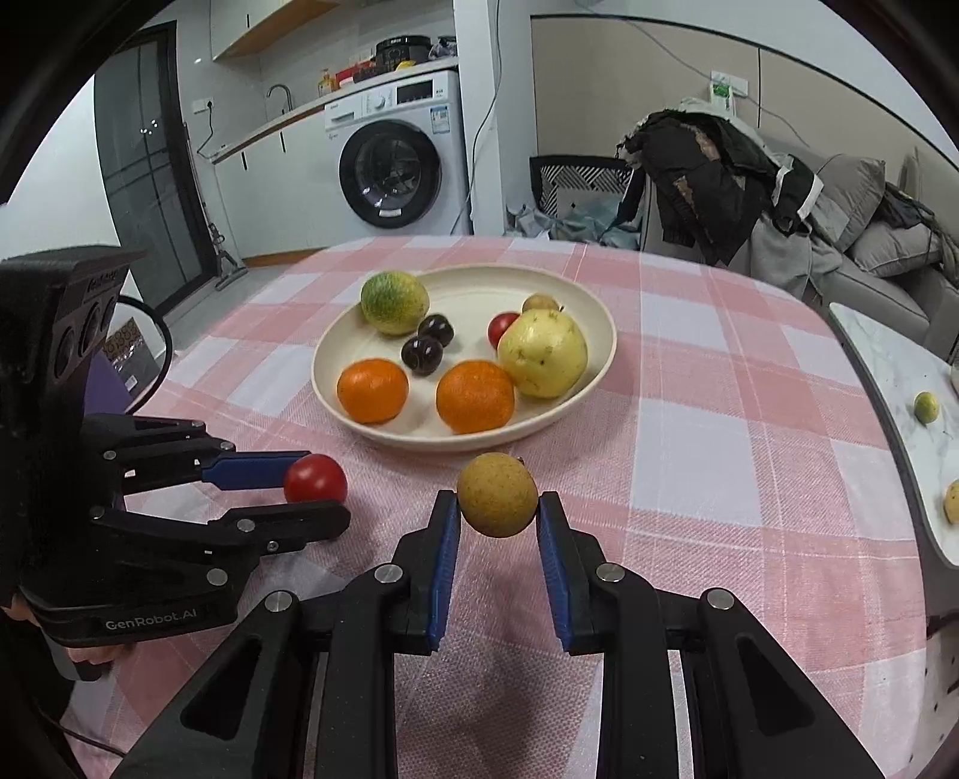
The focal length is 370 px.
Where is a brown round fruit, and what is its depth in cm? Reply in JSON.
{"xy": [497, 496], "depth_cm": 10.6}
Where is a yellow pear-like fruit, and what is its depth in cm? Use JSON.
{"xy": [542, 353], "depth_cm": 17.0}
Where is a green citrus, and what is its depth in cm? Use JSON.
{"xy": [395, 301], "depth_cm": 23.4}
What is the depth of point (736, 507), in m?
0.147
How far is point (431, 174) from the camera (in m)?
1.076
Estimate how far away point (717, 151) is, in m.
0.625
